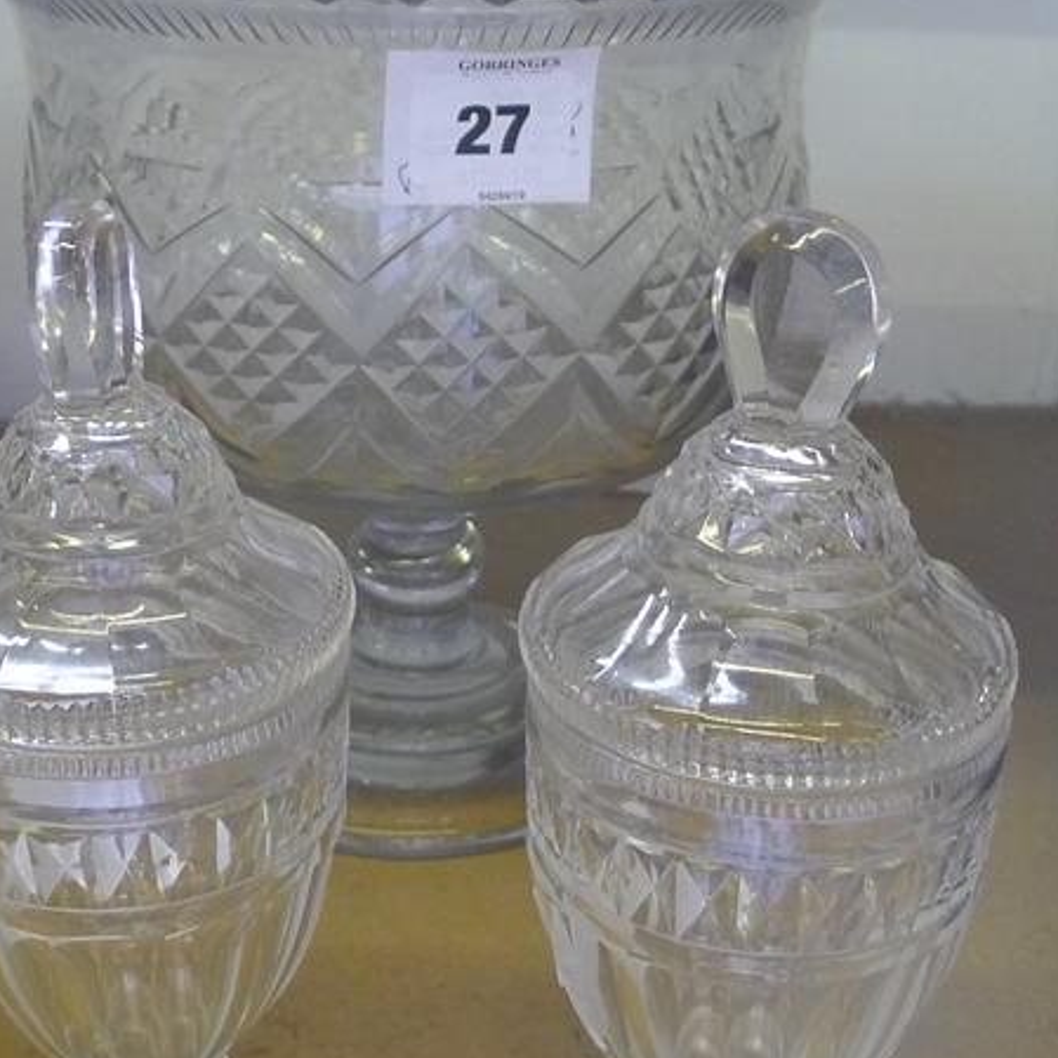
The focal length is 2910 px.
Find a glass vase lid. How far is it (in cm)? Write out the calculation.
Location: (776, 576)
Edge pixels: (762, 807), (799, 213)
Span in the image = sqrt((799 - 762)^2 + (807 - 213)^2) = 595 px
Actual span: about 11.5 cm
Distance = focal length * actual span / span in the image = 2910 * 11.5 / 595 = 56.2 cm
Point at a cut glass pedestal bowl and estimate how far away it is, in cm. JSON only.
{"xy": [371, 288], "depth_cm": 69.1}
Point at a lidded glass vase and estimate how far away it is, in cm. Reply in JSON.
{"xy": [757, 835], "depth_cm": 55.0}
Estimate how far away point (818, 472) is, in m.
0.56
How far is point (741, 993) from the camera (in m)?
0.57
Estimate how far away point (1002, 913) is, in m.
0.74
